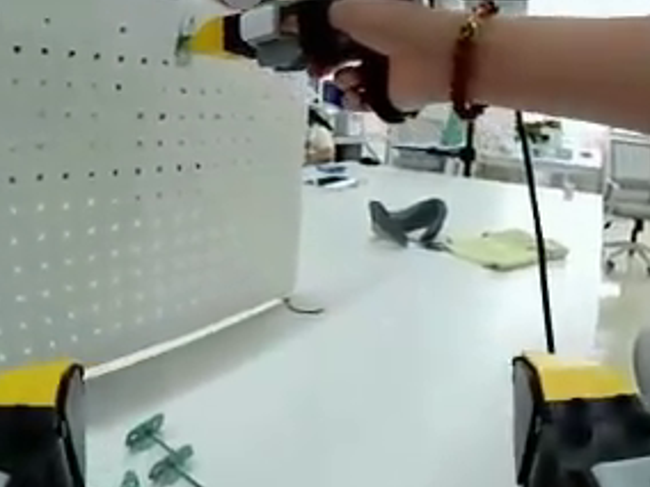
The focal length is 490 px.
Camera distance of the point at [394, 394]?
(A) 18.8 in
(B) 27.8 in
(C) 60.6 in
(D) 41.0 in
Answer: A
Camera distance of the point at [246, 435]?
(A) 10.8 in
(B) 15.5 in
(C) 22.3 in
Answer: B
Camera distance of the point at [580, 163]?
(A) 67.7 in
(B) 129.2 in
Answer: B
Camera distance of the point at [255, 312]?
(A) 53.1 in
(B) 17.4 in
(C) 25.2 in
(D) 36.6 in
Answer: C
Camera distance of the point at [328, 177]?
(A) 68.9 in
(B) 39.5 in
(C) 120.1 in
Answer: A
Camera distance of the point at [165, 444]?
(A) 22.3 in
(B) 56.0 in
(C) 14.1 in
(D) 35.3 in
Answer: C
